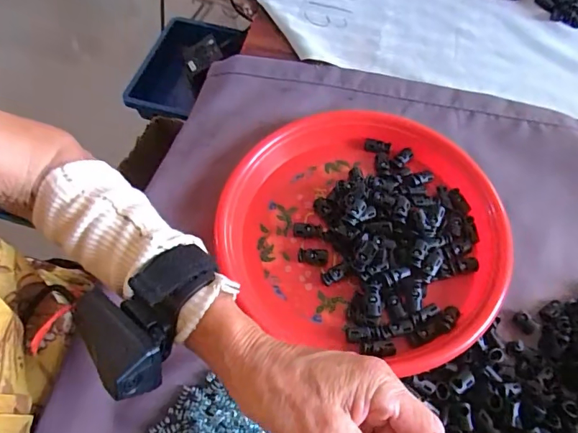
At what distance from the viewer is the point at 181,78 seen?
929mm

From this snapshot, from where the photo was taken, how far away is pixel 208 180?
43.9cm

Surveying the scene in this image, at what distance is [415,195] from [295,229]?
0.395 feet

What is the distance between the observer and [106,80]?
200.1cm

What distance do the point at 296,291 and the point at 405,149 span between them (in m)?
0.185

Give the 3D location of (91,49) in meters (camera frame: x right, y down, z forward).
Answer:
(-0.831, -0.702, 1.916)

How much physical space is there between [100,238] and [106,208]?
20 millimetres

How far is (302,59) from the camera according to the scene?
1.717ft

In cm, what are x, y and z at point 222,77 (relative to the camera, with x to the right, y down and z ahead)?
(-7.7, -16.2, 52.3)

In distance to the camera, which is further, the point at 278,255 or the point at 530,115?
the point at 530,115

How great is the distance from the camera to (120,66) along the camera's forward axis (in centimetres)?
195.7

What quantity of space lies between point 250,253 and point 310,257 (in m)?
0.056

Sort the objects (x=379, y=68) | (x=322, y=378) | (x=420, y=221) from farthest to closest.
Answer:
(x=379, y=68)
(x=420, y=221)
(x=322, y=378)

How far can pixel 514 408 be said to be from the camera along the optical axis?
32.3 centimetres

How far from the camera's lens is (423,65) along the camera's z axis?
0.527m

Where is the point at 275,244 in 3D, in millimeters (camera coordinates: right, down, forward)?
(-12, 26, 416)

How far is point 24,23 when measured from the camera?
1.820 metres

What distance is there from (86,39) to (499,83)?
1845 millimetres

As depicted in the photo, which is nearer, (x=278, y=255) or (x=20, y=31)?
(x=278, y=255)

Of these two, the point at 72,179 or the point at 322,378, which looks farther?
the point at 72,179

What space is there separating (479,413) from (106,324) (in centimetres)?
27.2

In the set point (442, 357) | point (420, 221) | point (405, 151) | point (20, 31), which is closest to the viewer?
point (442, 357)

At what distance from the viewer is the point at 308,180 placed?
1.474 feet
